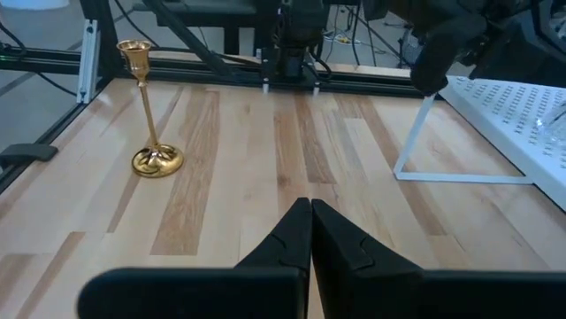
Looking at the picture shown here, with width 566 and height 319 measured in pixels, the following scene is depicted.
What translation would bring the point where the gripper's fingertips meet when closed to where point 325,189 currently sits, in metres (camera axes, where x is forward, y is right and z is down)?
(0.275, 0.044, 0.018)

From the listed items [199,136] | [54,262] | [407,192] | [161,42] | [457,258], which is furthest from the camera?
[161,42]

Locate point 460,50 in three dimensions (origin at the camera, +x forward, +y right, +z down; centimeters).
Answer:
(21.7, 13.4, -8.4)

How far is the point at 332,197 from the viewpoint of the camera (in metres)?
0.374

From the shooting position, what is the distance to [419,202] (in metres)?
0.383

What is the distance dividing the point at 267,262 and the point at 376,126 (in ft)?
1.660

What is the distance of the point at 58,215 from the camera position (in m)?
0.306

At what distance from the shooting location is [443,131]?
53.8cm

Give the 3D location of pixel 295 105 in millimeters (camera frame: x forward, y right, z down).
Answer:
(557, 23, -108)

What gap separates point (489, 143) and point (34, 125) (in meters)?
0.752

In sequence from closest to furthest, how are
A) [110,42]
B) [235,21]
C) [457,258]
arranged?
[457,258], [110,42], [235,21]

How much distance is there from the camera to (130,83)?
21.93 inches

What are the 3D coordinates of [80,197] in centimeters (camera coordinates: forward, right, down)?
(33.0, -23.5, 4.1)

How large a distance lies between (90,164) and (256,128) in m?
0.242

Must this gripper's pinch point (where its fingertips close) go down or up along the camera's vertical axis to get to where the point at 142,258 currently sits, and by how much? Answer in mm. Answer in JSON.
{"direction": "down", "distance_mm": 76}

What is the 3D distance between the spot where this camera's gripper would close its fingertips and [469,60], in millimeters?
229

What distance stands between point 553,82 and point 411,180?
0.205m

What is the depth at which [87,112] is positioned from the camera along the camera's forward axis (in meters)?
0.465

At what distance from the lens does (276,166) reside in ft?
1.347

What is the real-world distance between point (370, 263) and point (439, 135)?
54.6 cm

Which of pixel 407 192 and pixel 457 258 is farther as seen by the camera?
pixel 407 192

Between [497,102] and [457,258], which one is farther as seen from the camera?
[457,258]

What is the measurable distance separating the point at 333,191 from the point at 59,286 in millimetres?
302

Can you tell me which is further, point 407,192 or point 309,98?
point 309,98

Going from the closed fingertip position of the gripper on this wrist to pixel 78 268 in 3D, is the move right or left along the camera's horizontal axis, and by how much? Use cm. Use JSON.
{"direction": "left", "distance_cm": 20.2}

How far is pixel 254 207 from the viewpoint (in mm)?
347

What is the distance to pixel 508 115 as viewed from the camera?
0.868ft
